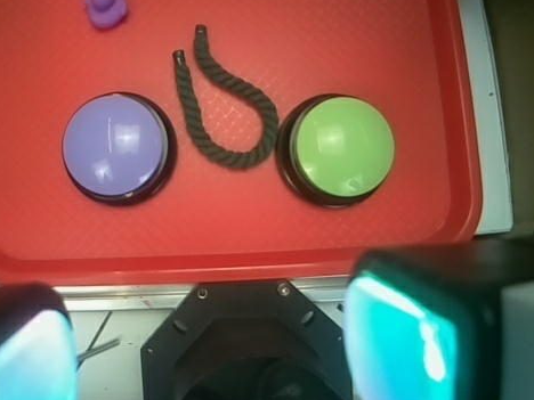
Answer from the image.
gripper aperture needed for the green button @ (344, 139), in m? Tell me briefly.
Width-wise, the green button @ (344, 139) comes in at 0.071 meters.

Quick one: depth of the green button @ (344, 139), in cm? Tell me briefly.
From where the picture was taken, the green button @ (344, 139) is about 26.2 centimeters away.

